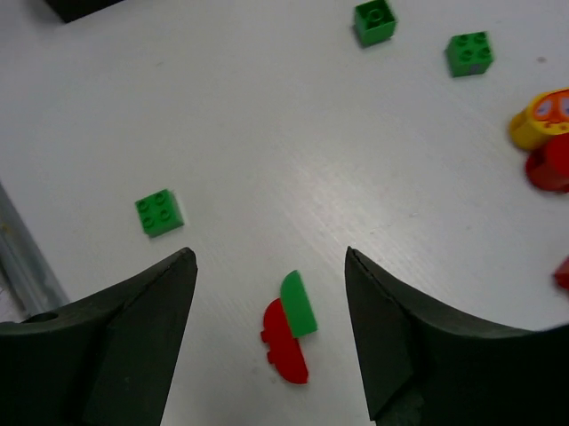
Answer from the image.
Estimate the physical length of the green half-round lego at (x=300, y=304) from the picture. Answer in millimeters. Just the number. 46
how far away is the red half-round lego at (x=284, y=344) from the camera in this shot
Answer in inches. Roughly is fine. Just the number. 10
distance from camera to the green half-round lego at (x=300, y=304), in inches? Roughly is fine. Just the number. 10
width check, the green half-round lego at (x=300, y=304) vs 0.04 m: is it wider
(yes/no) No.
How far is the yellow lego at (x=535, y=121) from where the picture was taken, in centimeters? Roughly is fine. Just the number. 28
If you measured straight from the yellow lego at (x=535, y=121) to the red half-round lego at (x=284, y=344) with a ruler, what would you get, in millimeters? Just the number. 267
